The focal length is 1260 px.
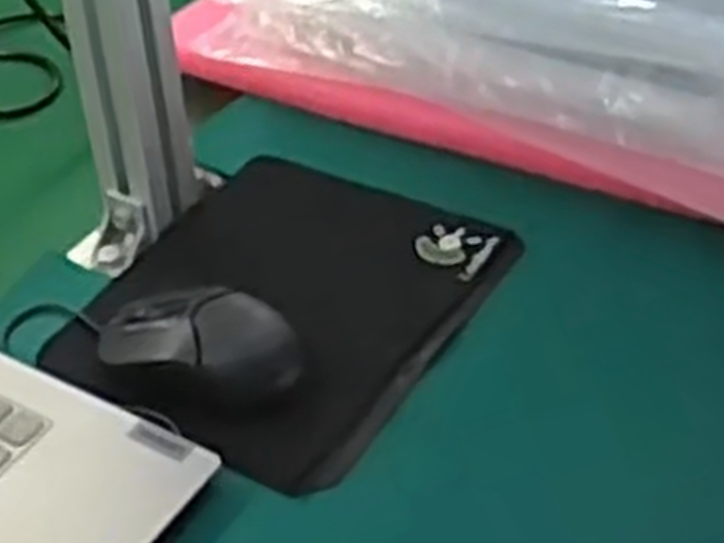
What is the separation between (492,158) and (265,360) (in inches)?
8.92

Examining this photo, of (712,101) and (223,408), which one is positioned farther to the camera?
(712,101)

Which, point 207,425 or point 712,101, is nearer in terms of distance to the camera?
point 207,425

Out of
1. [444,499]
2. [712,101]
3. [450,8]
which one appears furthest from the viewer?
[450,8]

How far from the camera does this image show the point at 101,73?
654 mm

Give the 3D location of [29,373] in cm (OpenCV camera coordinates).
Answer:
(-16.6, 5.1, 62.3)

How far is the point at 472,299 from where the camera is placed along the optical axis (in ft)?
2.193

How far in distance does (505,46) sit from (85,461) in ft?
1.100

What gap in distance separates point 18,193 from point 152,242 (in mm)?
130

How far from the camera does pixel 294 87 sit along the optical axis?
81.5 cm

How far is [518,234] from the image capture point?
0.709m

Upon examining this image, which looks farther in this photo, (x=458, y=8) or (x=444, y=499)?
(x=458, y=8)

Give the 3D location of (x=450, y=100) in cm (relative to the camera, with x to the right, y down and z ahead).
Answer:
(5.3, -10.4, 76.6)

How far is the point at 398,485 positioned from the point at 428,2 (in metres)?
0.306

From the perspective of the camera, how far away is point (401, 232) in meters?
0.719

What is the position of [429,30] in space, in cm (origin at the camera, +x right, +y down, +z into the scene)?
(4.1, -14.4, 74.8)

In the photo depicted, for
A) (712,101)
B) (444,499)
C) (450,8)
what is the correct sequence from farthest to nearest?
(450,8), (712,101), (444,499)

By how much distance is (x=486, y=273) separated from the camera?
0.683 m

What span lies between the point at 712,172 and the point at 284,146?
0.847ft

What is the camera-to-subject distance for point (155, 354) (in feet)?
2.048

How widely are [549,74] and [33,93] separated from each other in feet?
1.295

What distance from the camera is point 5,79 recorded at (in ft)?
3.014

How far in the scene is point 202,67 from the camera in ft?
2.746
